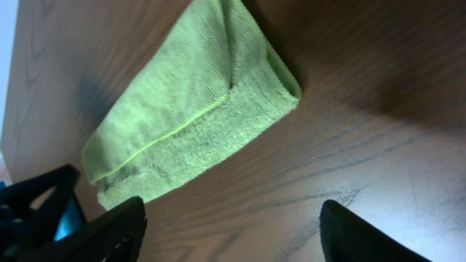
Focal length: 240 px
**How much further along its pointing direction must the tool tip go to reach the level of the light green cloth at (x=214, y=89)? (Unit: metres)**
Roughly 0.099 m.

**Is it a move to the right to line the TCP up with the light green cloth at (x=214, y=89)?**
No.

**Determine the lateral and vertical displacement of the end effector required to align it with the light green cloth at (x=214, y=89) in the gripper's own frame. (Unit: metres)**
Left by 0.013 m and up by 0.026 m.

